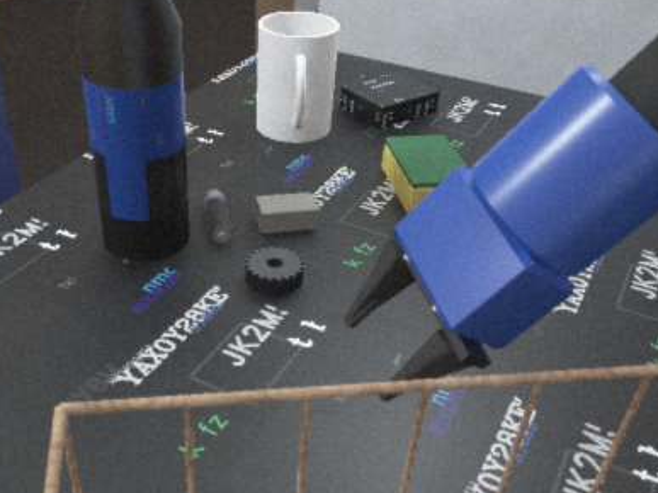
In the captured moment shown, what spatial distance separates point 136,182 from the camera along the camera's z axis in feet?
1.941

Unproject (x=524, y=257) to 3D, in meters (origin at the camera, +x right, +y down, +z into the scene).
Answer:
(0.082, 0.005, 0.332)

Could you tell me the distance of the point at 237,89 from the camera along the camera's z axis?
0.954 m

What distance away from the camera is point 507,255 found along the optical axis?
13.23 inches

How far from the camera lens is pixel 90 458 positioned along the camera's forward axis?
0.451 metres

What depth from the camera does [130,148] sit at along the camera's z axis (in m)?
0.576

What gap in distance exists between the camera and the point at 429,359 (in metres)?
0.358

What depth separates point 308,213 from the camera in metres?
0.683

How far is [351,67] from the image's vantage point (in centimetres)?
103.9
